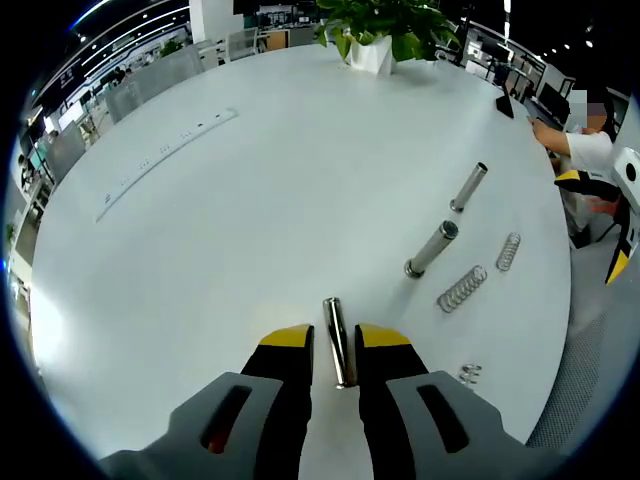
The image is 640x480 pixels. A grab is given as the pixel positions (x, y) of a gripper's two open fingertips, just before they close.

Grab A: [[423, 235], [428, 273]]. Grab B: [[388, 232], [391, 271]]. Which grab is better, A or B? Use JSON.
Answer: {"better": "A", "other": "misses"}

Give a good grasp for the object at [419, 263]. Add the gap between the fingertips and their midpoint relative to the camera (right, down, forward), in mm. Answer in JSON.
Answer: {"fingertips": [[411, 235], [447, 270]], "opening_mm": 34, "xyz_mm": [67, 12, 128]}

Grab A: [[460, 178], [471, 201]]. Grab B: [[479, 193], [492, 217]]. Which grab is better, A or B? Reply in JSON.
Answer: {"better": "A", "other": "finger_hits_object"}

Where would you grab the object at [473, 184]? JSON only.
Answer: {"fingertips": [[455, 178], [481, 200]]}

